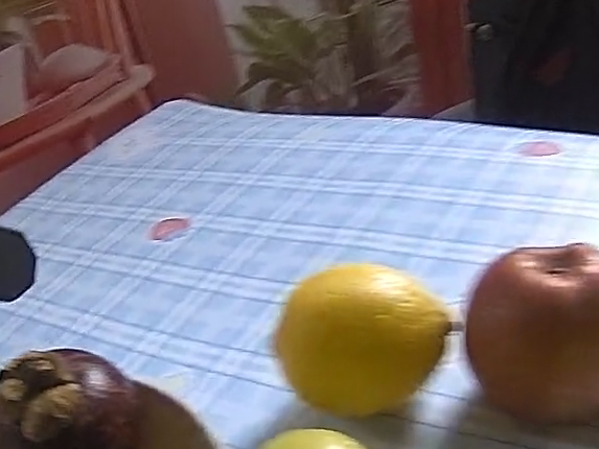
Reply with right or left: which side of the dark purple mangosteen at pixel (66, 422) is the lemon at pixel (359, 335) on in the image? Answer in JSON. Answer: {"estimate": "right"}
Compared with the lemon at pixel (359, 335), is the red apple at pixel (552, 333) further right or left in the photo? Answer in JSON. Answer: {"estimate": "right"}
Is the lemon at pixel (359, 335) more than 3.9 in wide? Answer in JSON. Answer: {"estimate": false}
Looking at the frame, which way is the lemon at pixel (359, 335) from the dark purple mangosteen at pixel (66, 422), up or down? Answer in JSON. Answer: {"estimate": "up"}
